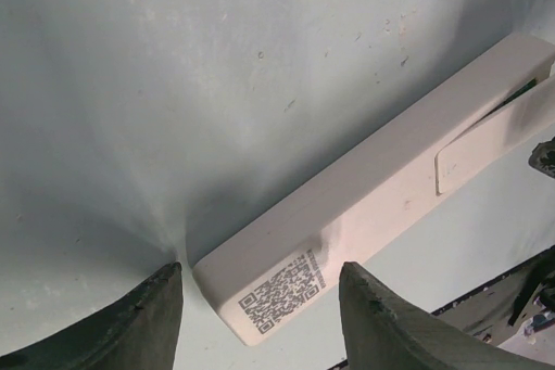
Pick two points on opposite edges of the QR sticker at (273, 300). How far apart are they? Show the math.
Actual size ≈ 2.8 cm
Endpoints: (250, 318), (318, 267)
Size in pixels = √((318 − 250)² + (318 − 267)²) = 85 px
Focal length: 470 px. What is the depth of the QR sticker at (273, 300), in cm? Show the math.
Depth = focal length × actual size / size in pixels = 470 × 2.8 / 85 = 15.5 cm
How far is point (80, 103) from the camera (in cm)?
10.5
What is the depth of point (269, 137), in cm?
14.1
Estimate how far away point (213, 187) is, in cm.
14.1
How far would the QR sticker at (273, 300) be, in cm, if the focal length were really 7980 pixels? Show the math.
Depth = focal length × actual size / size in pixels = 7980 × 2.8 / 85 = 262.9 cm
